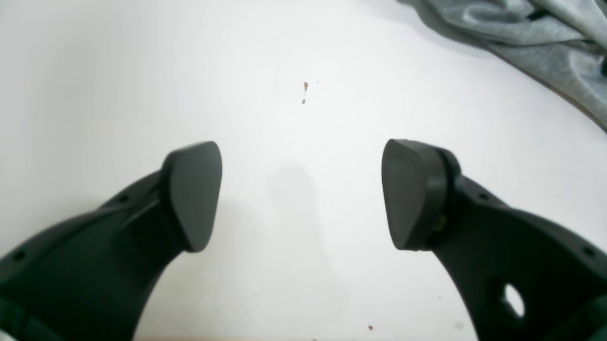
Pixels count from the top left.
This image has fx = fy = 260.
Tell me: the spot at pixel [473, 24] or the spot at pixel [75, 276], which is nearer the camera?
The spot at pixel [75, 276]
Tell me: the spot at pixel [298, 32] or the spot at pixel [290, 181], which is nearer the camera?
The spot at pixel [290, 181]
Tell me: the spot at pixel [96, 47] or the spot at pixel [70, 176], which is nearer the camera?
The spot at pixel [70, 176]
